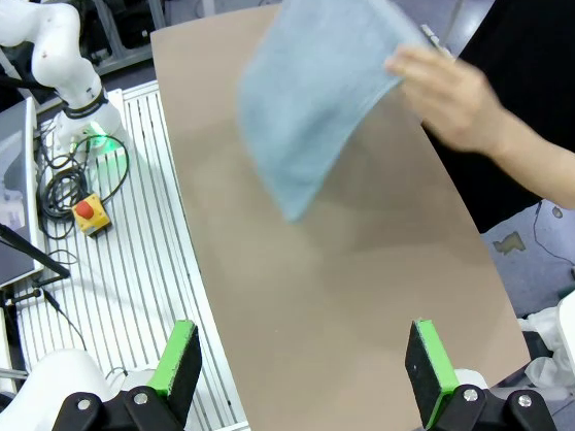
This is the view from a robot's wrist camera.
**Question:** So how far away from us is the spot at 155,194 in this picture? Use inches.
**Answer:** 36.6 inches

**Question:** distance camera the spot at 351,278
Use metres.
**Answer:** 0.716 metres

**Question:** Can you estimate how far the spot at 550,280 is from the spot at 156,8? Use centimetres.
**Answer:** 260.8 centimetres

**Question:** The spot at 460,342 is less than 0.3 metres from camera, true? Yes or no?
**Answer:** no

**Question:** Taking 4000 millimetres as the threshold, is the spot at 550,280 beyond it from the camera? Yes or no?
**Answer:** no

